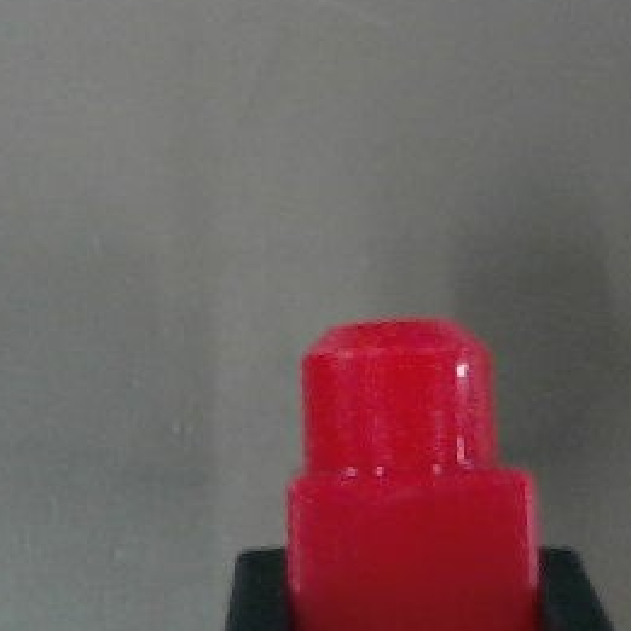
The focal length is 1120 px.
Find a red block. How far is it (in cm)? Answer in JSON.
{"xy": [412, 542], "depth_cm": 14.1}
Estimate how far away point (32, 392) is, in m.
0.213
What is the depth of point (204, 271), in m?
0.219
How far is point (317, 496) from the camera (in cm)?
14.2
